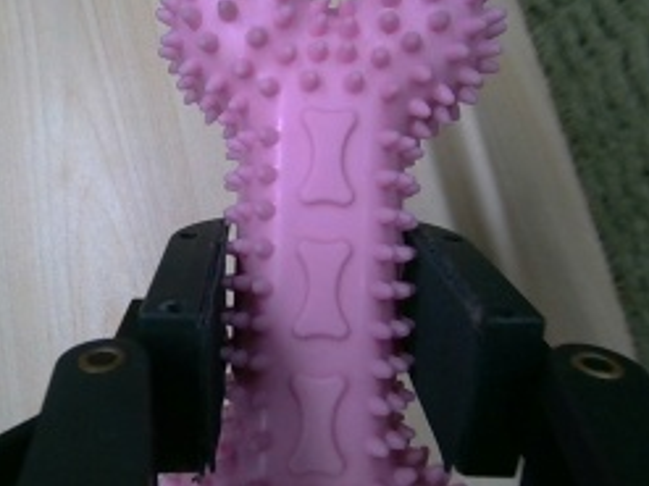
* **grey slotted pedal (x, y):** can't see any grey slotted pedal
* **the surface at (282, 156) observed depth (centimeters):** 8
* **3D distance between the surface at (537, 400) and the surface at (484, 232) (centimeters):** 13
